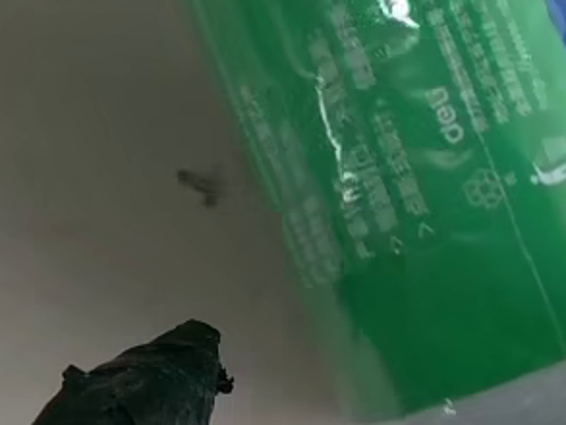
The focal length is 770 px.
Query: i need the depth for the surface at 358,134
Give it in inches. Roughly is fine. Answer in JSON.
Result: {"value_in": 3}
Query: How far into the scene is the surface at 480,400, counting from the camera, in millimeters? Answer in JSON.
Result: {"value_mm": 82}
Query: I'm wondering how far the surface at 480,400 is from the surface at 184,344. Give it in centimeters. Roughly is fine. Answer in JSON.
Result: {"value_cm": 3}
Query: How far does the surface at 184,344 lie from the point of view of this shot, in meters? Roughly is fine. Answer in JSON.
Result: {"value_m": 0.09}
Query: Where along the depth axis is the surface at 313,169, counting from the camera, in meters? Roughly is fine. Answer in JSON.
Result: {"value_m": 0.09}
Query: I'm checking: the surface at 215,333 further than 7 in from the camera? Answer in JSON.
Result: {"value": false}
